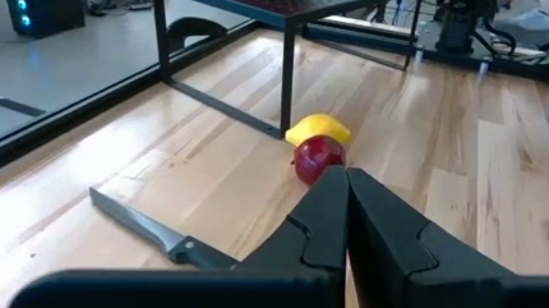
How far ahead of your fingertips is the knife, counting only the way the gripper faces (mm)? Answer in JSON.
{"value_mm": 145}
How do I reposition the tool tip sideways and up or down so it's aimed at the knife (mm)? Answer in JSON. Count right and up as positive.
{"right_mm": -93, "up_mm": -130}
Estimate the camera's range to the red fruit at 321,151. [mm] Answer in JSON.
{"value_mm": 370}
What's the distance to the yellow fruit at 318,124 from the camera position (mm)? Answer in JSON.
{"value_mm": 418}
